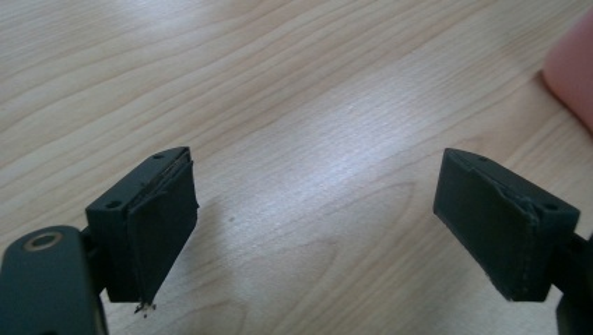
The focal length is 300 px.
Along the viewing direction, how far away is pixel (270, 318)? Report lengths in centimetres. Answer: 9.8
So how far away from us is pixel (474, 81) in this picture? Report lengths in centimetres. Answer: 14.5
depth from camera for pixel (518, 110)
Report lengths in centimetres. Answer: 13.8
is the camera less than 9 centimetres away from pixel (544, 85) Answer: No
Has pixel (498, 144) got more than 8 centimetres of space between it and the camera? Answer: Yes
